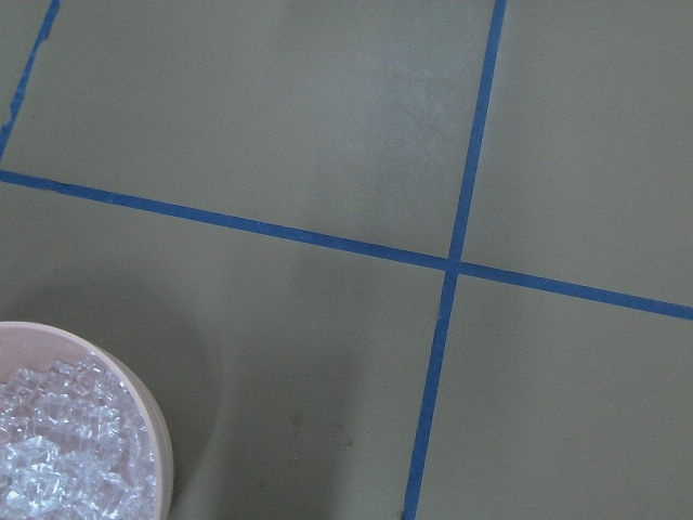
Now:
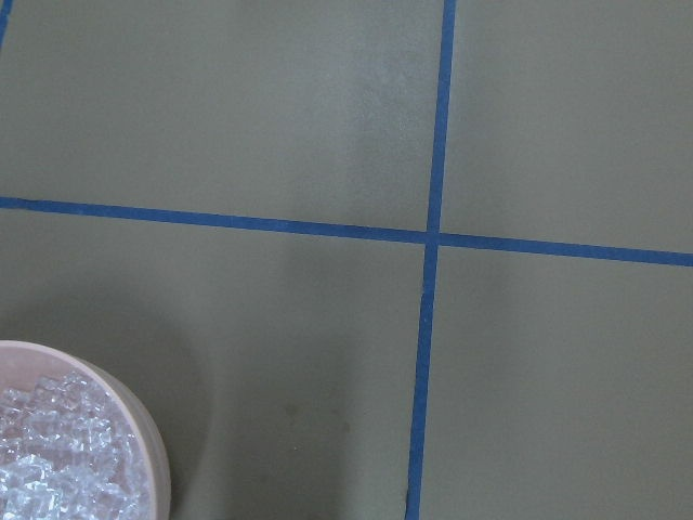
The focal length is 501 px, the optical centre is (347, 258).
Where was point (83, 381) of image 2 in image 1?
[97, 369]
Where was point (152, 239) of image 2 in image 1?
[177, 236]
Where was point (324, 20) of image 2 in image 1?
[369, 39]
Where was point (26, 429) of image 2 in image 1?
[36, 410]
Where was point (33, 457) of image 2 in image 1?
[40, 439]
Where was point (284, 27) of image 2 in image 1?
[329, 42]
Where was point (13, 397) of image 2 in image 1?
[26, 376]
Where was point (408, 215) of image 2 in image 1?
[432, 240]
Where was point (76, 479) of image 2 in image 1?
[80, 465]
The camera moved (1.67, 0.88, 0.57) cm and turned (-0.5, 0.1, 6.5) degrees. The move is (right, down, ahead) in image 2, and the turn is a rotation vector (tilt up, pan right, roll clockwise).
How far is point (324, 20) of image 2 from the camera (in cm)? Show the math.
Same point in image 1: (369, 39)
Lens distortion: small
With the camera's turn undone = (369, 39) rotated by (0.5, -0.1, -6.5) degrees = (343, 33)
Shift in x = 343 − 324 = 19 px
Pixels from centre = 343 − 347 = -4 px
Depth = (focal length × move right − pixels from centre × move ahead) ÷ shift = (501 × 1.67 − (-4) × 0.57) ÷ 19 = (836.67 − (-2.28)) ÷ 19 = 838.95 ÷ 19 = 44.2 cm
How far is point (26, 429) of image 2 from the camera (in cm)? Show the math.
Same point in image 1: (36, 410)
Lens distortion: small
With the camera's turn undone = (36, 410) rotated by (0.5, -0.1, -6.5) degrees = (55, 440)
Shift in x = 55 − 26 = 29 px
Pixels from centre = 55 − 347 = -292 px
Depth = (focal length × move right − pixels from centre × move ahead) ÷ shift = (501 × 1.67 − (-292) × 0.57) ÷ 29 = (836.67 − (-166.44)) ÷ 29 = 1003.11 ÷ 29 = 34.6 cm
